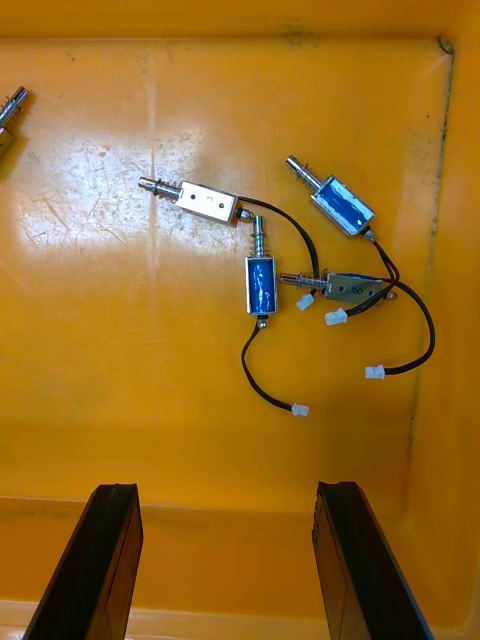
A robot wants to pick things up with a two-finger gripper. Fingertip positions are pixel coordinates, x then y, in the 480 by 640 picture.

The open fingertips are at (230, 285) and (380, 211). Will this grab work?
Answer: Yes

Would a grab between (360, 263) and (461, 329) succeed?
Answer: No

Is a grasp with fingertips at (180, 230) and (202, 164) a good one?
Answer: Yes

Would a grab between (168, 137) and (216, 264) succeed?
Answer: Yes

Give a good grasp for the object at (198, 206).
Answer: [[178, 229], [198, 163]]

